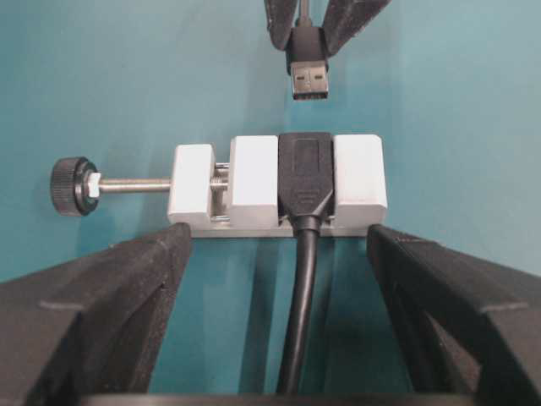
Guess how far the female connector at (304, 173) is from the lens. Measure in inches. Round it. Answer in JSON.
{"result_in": 6}

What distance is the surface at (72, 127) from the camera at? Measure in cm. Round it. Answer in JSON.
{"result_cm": 19}

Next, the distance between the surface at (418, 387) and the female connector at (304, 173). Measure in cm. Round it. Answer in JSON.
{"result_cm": 6}

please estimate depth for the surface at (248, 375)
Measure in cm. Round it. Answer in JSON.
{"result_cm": 14}

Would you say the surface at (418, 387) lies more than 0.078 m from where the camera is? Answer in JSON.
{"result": true}

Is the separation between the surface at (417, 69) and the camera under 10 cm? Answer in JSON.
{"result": false}

